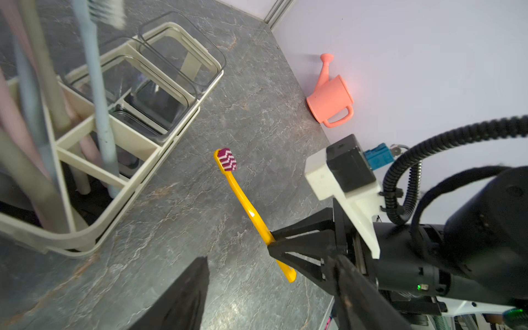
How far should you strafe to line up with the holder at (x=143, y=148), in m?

left: 0.096 m

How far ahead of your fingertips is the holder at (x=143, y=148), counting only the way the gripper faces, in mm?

71 mm

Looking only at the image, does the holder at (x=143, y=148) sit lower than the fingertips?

no

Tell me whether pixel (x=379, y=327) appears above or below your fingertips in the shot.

below

